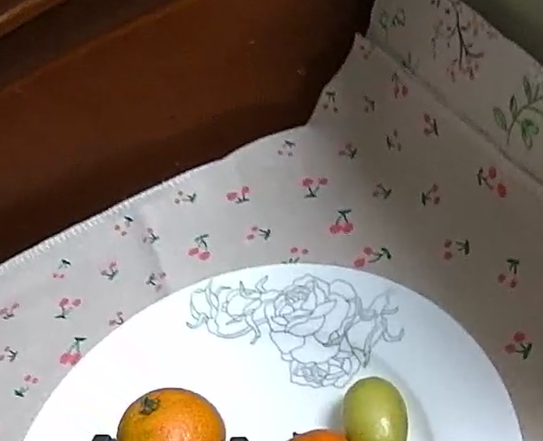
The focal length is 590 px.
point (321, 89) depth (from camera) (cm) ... 37.0
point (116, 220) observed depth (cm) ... 35.8
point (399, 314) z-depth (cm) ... 23.4
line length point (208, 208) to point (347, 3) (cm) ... 14.9
